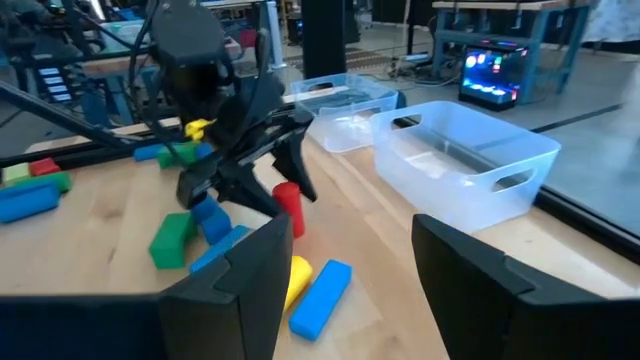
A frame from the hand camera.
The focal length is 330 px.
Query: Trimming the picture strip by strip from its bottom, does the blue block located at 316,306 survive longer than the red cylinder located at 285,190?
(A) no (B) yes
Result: A
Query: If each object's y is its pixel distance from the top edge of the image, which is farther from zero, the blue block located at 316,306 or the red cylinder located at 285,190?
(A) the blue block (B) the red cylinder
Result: A
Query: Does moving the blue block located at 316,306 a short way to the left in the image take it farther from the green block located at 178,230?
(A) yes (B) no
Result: B
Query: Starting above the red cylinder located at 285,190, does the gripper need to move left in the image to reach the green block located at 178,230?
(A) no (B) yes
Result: B
